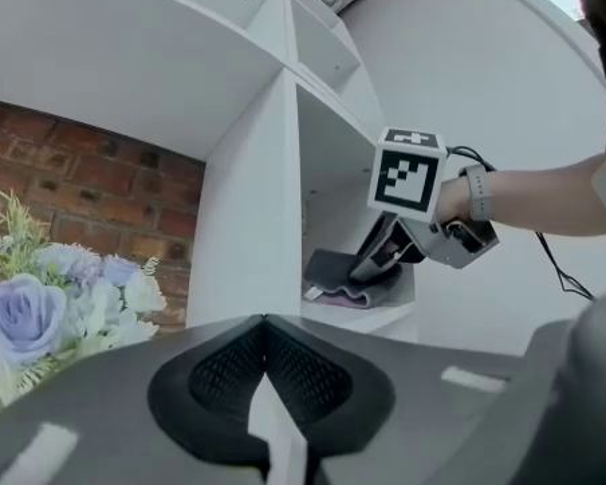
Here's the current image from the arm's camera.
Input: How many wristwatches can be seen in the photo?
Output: Just one
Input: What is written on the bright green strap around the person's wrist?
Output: The strap is grey, not green
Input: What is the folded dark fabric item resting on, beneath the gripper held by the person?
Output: Shelf
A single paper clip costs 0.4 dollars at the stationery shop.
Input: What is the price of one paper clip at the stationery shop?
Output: One paper clip costs 0.4 dollars.
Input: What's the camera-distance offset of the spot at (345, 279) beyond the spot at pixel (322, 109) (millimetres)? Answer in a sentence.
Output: Seen from the camera, the spot at (345, 279) lies further off than the spot at pixel (322, 109) by about 79 millimetres.
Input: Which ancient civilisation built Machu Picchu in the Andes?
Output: Machu Picchu was built by the Inca.
